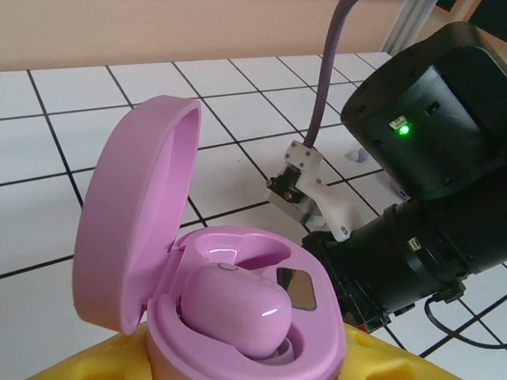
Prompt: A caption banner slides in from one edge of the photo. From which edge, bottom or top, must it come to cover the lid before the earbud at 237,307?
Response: top

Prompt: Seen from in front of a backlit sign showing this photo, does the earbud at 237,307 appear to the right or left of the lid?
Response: right

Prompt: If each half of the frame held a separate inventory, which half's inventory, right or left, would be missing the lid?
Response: right

